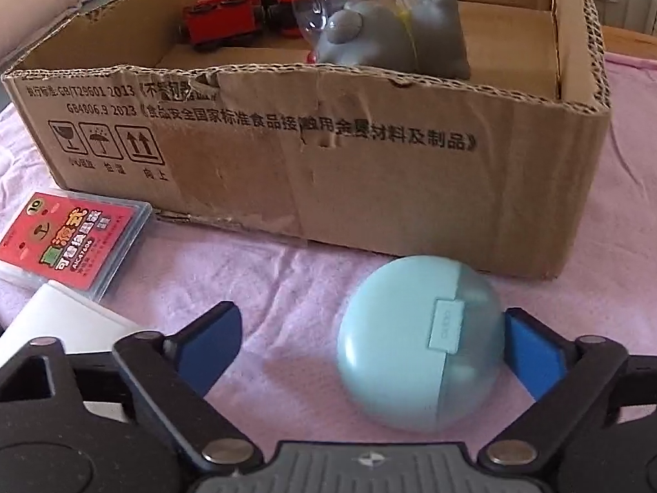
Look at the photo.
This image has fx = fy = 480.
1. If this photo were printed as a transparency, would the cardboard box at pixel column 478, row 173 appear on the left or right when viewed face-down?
left
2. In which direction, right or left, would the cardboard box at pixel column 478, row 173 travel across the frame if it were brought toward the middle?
left
